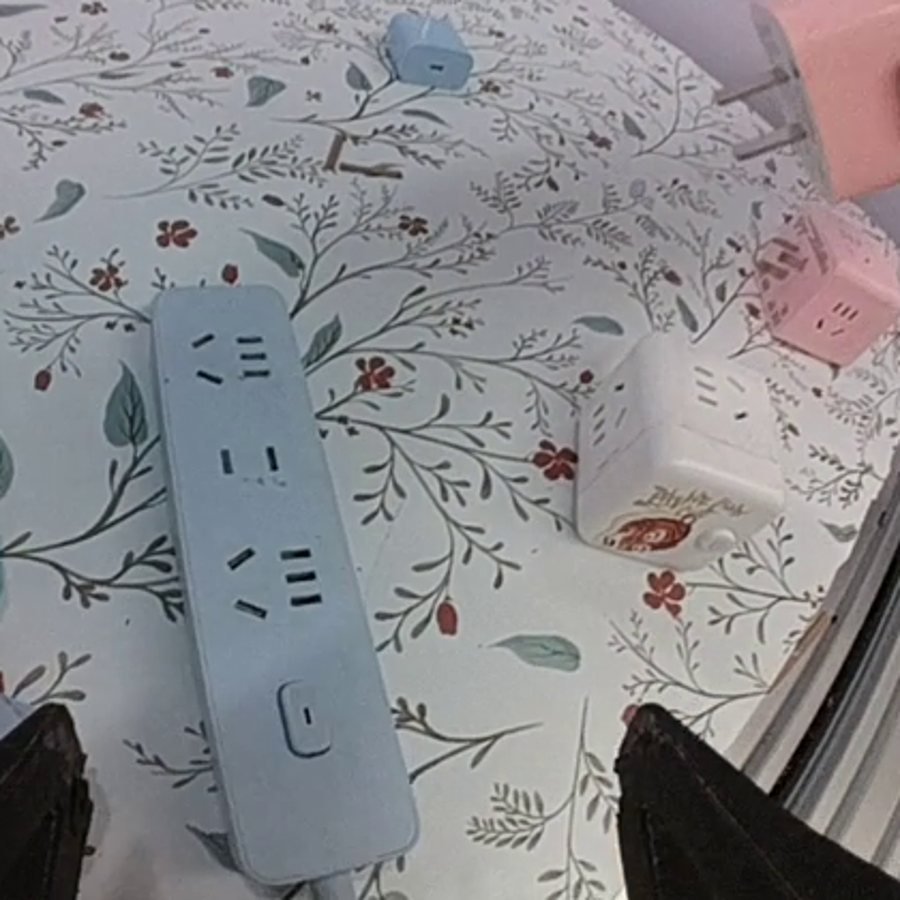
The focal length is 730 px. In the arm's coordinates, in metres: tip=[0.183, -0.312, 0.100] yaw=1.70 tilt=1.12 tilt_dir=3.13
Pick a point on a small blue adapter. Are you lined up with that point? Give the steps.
Small blue adapter: pixel (427, 52)
Spot straight below the gripper: (266, 796)
Gap right in the picture ≈ 0.061 m
Gap up in the picture ≈ 0.363 m
Picture right, in the arm's axes = (cos(yaw), sin(yaw)) = (cos(1.70), sin(1.70)) = (-0.129, 0.992)
Picture up, in the arm's axes = (-sin(yaw), cos(yaw)) = (-0.992, -0.129)
Move = gap right × picture right + gap up × picture up = 0.061 × (-0.129, 0.992) + 0.363 × (-0.992, -0.129) = (-0.368, 0.014) m
Target = tip + move = (0.183, -0.312) + (-0.368, 0.014) = (-0.185, -0.298) m
Length of the move = √((-0.368)² + 0.014²) = 0.368 m
Lined up (within 0.02 m)? 0.368 ≥ 0.02, so no
